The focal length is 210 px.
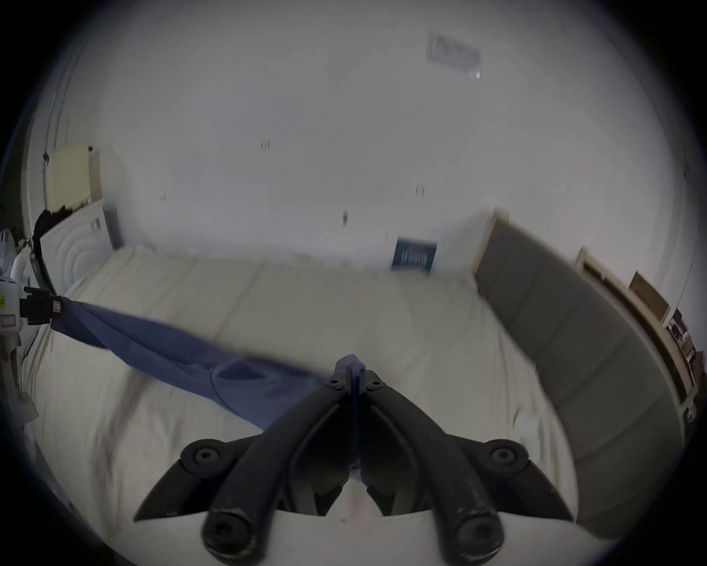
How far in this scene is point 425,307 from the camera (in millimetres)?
615

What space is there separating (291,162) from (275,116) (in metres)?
0.20

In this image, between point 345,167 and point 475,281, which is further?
point 475,281

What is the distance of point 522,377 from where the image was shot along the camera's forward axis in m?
0.36

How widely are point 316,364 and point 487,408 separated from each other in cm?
37.4

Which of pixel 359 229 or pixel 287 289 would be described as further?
pixel 359 229

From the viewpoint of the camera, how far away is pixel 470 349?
0.46 meters

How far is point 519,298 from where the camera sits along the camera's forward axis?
0.50 m

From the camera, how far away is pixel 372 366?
418 mm

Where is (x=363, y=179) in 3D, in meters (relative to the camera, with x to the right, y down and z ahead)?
(0.038, -0.381, 0.710)

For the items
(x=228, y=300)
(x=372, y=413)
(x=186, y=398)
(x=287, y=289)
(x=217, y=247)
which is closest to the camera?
(x=372, y=413)

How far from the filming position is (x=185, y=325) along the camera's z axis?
43.2 cm

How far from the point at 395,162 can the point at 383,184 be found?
0.09 meters

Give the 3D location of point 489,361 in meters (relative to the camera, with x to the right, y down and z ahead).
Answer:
(0.336, 0.193, 0.424)

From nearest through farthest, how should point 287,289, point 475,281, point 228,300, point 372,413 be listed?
point 372,413, point 228,300, point 287,289, point 475,281

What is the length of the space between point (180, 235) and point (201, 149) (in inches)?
17.93

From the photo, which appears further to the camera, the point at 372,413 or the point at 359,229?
the point at 359,229

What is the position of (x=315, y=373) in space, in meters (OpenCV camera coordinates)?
(-0.075, 0.180, 0.389)

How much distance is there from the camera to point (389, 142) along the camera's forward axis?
2.068ft

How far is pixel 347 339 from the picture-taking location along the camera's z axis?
484mm

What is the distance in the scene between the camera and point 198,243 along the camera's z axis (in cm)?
84.3

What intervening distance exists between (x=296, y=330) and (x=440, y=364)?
34.6cm

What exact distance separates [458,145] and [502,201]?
1.015 feet
